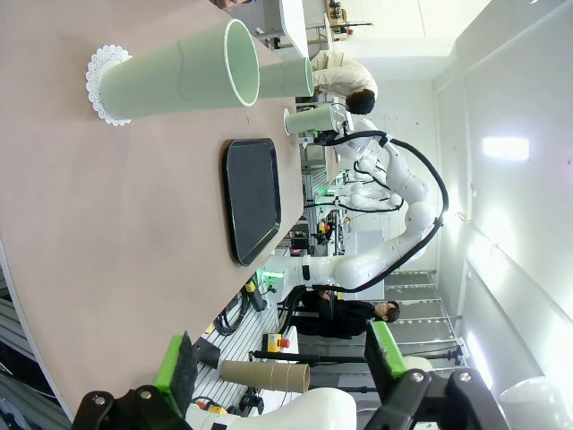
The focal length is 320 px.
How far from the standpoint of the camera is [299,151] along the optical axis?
1.149 meters

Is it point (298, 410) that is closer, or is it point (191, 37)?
point (191, 37)

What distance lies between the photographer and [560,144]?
5.935ft

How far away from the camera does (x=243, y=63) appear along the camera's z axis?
1.014 ft

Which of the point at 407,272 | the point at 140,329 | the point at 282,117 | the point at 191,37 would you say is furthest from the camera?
the point at 407,272

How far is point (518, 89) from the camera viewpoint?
2.304 metres

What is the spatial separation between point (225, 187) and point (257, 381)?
1.918ft

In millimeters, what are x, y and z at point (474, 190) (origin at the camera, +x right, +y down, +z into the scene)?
(2309, -360, 3540)

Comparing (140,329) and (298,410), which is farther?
(298,410)

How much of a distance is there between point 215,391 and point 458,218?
4.140m

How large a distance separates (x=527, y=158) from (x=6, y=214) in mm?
3225

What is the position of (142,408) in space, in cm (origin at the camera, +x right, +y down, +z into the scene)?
(-4.5, 5.8, 8.1)

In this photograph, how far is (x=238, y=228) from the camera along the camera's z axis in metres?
0.642

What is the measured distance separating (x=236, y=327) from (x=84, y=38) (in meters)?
0.912

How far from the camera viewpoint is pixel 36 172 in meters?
0.220

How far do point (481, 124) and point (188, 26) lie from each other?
3730mm

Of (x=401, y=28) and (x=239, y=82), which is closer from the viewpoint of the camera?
(x=239, y=82)

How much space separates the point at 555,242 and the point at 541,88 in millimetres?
1280

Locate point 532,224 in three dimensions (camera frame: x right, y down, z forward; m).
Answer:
(2.169, 0.044, 2.292)

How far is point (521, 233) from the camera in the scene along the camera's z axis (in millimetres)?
2483

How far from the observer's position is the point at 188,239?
474mm

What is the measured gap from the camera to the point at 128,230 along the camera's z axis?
1.137ft

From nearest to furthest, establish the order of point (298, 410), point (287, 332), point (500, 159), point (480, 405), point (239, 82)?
point (480, 405) → point (239, 82) → point (298, 410) → point (287, 332) → point (500, 159)
